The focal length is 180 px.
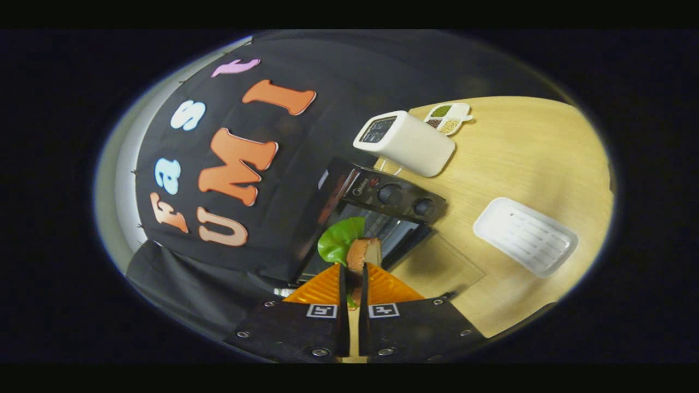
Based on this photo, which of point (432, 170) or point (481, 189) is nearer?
point (481, 189)

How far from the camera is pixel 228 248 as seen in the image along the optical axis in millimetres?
709

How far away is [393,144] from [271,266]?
0.893 metres

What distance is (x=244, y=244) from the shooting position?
723mm

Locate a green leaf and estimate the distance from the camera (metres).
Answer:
[339,240], 0.164 metres

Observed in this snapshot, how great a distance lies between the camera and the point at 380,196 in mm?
259

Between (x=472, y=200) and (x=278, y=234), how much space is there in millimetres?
747

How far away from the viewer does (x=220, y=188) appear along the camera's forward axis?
22.48 inches

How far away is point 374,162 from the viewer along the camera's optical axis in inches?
26.11

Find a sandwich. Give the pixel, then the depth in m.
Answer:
(364, 254), 0.150 m

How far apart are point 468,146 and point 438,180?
0.110 m

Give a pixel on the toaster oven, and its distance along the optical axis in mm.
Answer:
[377, 210], 272 mm

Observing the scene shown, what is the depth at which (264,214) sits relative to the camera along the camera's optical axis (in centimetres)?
67.9

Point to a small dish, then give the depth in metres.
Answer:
(448,118), 0.357 metres

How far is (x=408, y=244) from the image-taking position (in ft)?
1.067

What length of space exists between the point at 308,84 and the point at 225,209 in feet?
2.136

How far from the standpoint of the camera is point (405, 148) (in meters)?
0.313

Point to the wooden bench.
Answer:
(524, 158)

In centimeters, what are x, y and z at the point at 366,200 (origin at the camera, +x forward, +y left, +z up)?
(25.9, -1.8, 0.6)

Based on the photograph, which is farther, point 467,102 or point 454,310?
point 467,102

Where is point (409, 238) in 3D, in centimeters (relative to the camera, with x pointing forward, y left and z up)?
(32.2, -10.4, -7.6)

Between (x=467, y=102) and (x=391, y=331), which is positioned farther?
(x=467, y=102)

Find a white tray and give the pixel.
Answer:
(525, 236)
